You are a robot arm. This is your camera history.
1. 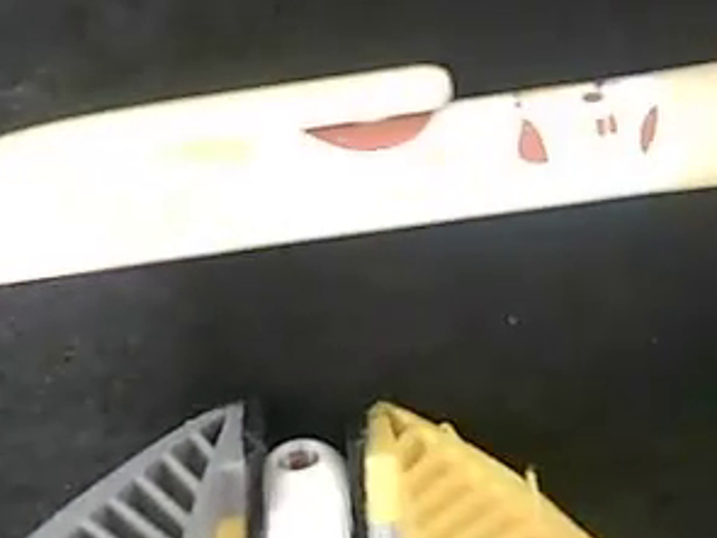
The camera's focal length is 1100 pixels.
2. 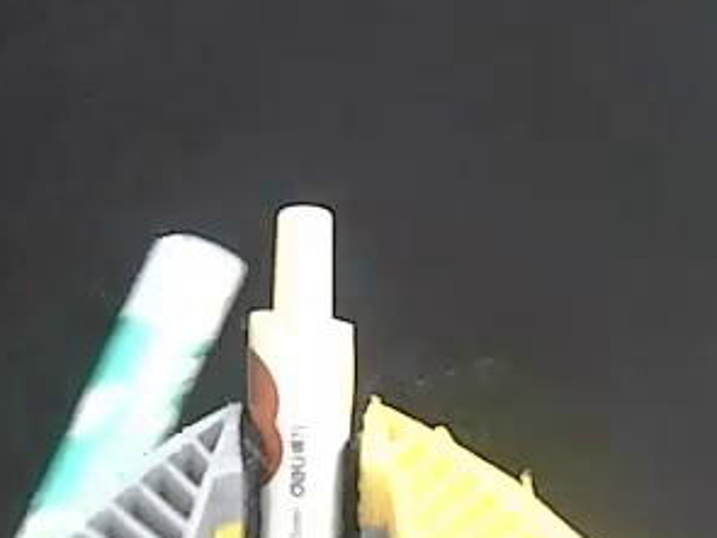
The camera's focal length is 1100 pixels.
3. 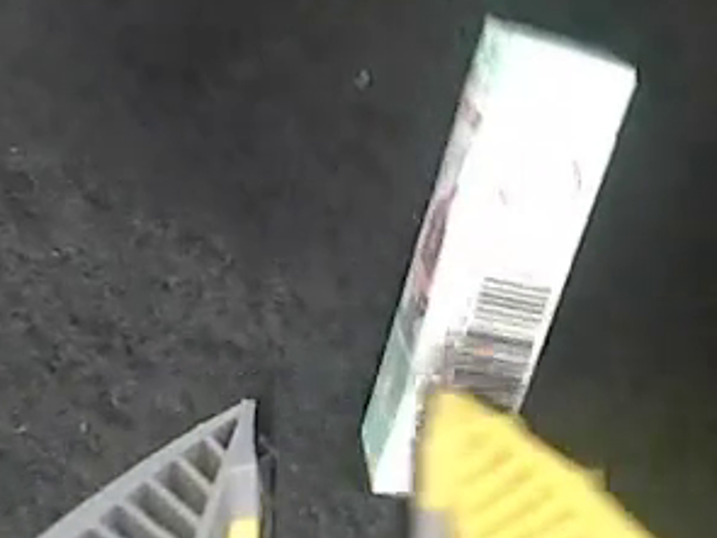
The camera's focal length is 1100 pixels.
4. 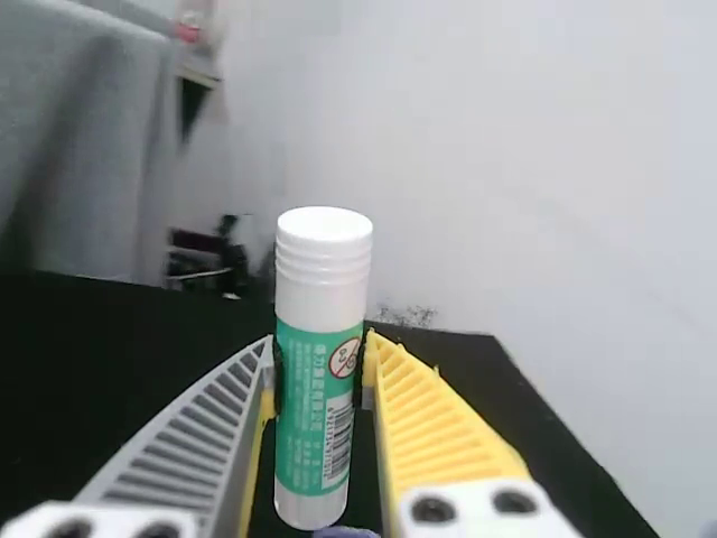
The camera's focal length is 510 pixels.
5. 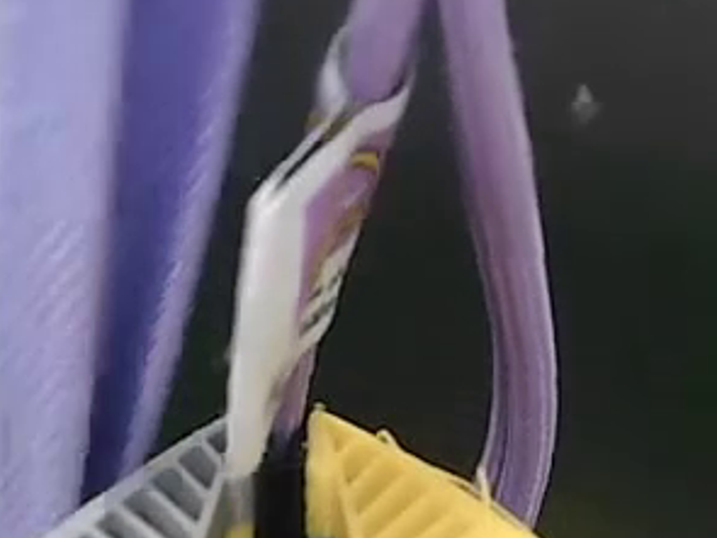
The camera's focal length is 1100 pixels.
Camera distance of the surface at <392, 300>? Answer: Its depth is about 36.1 cm.
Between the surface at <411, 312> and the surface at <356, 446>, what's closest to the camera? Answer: It looks like the surface at <356, 446> is nearer.
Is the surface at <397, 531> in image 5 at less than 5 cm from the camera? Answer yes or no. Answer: no
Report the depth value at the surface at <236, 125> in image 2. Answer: I'd estimate 28.7 cm.
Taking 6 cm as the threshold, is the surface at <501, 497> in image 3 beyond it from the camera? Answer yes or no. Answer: yes
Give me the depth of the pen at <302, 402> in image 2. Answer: It's roughly 13.4 cm from the lens.
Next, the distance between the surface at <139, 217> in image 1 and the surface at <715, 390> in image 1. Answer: About 7.5 cm, straight-line.
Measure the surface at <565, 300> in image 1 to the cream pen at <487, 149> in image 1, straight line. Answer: 2.8 cm
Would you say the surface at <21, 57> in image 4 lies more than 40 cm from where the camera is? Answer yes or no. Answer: yes
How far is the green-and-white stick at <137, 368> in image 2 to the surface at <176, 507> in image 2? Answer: I'd say 14.2 cm.
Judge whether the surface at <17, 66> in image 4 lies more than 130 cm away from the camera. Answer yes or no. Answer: no
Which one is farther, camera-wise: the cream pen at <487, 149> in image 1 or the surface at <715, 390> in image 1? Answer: The surface at <715, 390> in image 1 is more distant.
